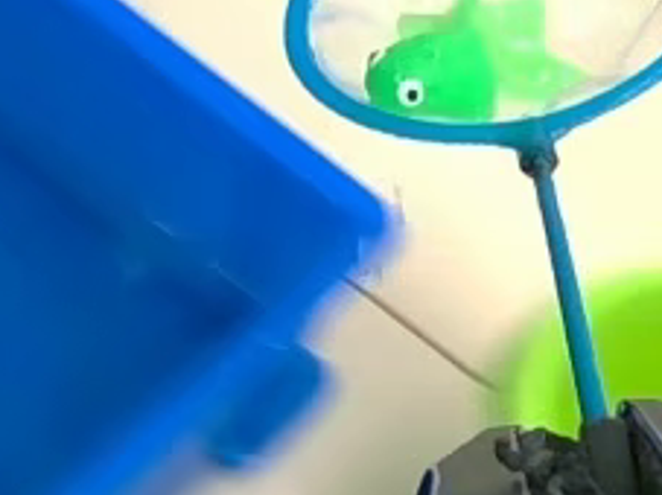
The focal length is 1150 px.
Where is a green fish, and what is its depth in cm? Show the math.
Location: (456, 59)
Opposite edges: (403, 112), (544, 13)
Span in pixels = √((544 - 403)² + (112 - 13)²) = 172 px
Physical span ≈ 2.8 cm
Distance from the camera = focal length · physical span / span in pixels = 1150 · 2.8 / 172 = 18.7 cm
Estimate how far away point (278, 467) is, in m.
0.308
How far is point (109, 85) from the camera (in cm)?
29.2
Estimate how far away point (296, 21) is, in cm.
19.8
